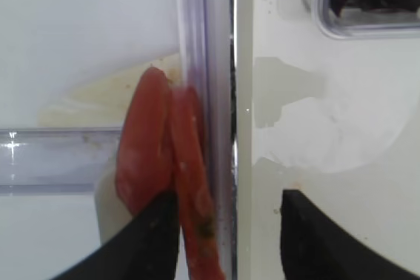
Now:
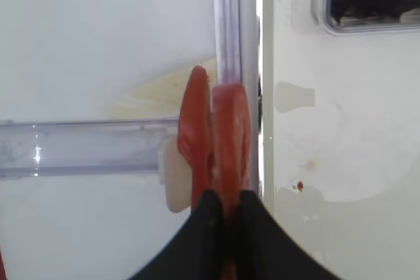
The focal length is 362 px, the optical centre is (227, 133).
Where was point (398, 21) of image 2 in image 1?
[415, 17]
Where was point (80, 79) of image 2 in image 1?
[2, 76]
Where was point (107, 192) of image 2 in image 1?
[45, 214]
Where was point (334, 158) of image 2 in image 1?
[323, 179]
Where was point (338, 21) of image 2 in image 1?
[337, 14]
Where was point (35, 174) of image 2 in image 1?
out of view
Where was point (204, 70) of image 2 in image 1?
[160, 72]
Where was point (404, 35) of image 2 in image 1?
[417, 32]
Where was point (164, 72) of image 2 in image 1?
[113, 70]
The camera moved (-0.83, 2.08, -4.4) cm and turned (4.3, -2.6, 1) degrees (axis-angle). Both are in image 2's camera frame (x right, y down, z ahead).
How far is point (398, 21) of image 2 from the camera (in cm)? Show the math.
In image 1: (415, 17)
Lens distortion: small
Corrected for the turn = (415, 17) rotated by (-4.3, 2.6, -1) degrees = (430, 40)
Parallax in x = 430 − 398 = 32 px
Pixels from centre = 430 − 227 = 203 px
Depth = (focal length × move right − pixels from centre × move ahead) ÷ parallax = (362 × (-0.83) − 203 × (-4.4)) ÷ 32 = (-300.46 − (-893.2)) ÷ 32 = 592.74 ÷ 32 = 18.5 cm
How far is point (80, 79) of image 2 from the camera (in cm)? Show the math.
In image 1: (2, 76)
Lens distortion: small
Corrected for the turn = (2, 76) rotated by (-4.3, 2.6, -1) degrees = (25, 108)
Parallax in x = 25 − 80 = -55 px
Pixels from centre = 25 − 227 = -202 px
Depth = (focal length × move right − pixels from centre × move ahead) ÷ parallax = (362 × (-0.83) − (-202) × (-4.4)) ÷ (-55) = (-300.46 − 888.8) ÷ (-55) = -1189.26 ÷ (-55) = 21.6 cm
